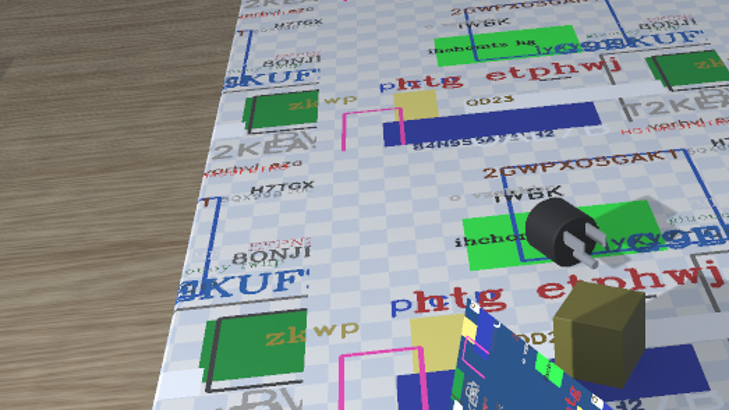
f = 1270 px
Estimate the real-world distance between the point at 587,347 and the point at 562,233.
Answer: ~91 millimetres
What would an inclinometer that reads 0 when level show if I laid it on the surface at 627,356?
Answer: ~90 deg
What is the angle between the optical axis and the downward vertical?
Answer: ~62 deg
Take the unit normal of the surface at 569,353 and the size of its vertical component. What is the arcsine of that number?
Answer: ~0 deg
